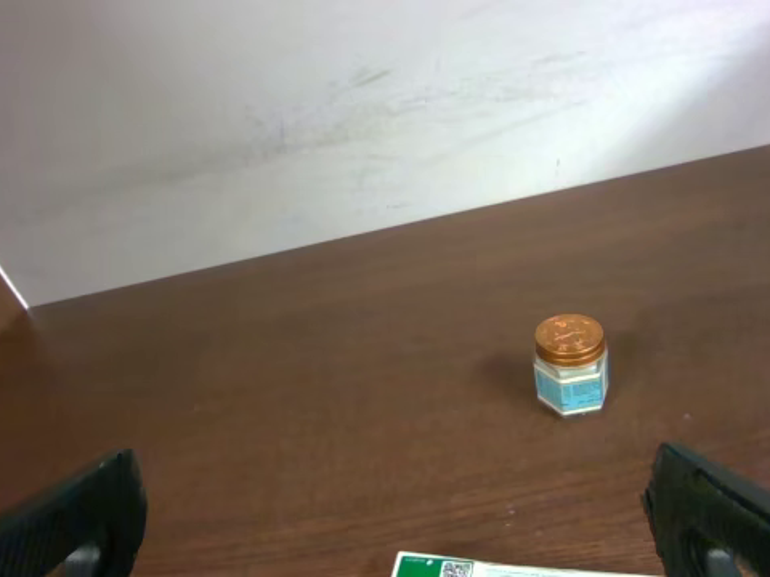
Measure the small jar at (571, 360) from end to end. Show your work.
Actual size ≈ 6.0 cm
Opposite edges: (571, 314), (571, 414)
Size in the image = 414 - 314 = 100 px
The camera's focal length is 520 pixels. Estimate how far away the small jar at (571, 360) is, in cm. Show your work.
Distance from the camera = focal length · actual size / size in the image = 520 · 6.0 / 100 = 31.2 cm
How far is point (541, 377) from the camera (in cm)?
31.9
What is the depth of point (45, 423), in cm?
44.3
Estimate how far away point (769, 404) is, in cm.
29.4
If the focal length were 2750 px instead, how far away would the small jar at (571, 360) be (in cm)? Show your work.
Distance from the camera = focal length · actual size / size in the image = 2750 · 6.0 / 100 = 165.0 cm
